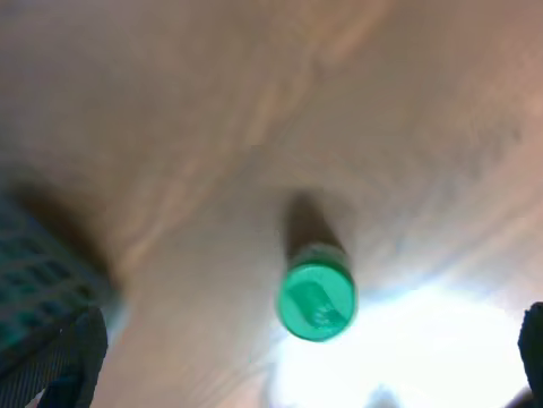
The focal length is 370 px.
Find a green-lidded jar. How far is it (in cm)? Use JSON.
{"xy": [317, 296], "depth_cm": 29.7}
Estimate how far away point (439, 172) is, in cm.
36.5
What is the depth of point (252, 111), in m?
0.37
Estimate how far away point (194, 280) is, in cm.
38.9
